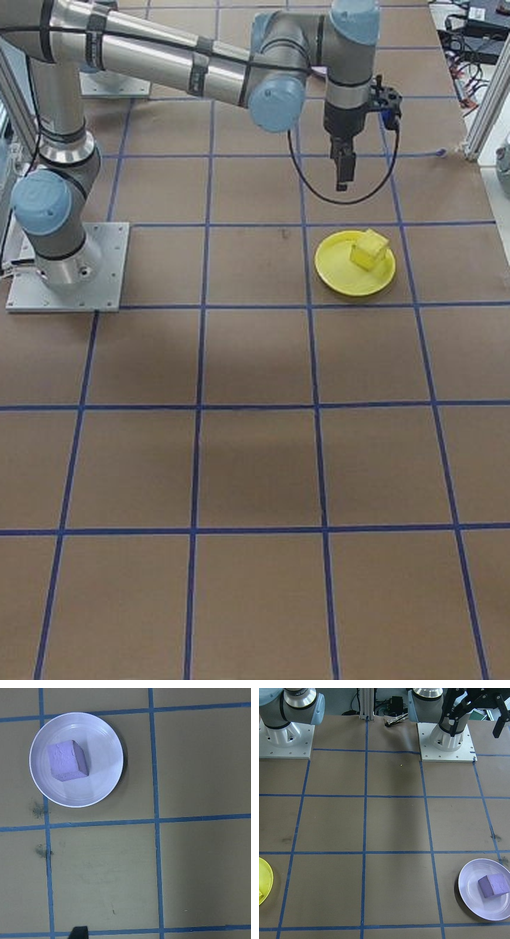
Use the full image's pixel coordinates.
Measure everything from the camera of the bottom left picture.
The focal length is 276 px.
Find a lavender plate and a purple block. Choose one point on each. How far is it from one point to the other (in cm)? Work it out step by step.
Lavender plate: at (102, 768), depth: about 59.7 cm
Purple block: at (66, 761), depth: about 53.9 cm
Difference in the image plane: about 6.0 cm
Depth difference = 59.7 - 53.9 = 5.8 cm
Straight-line distance = sqrt(difference in the image plane^2 + depth difference^2) = sqrt(6.0^2 + 5.8^2) = 8.3 cm
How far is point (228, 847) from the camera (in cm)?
59.3
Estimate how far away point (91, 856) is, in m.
0.60
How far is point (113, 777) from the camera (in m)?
0.59
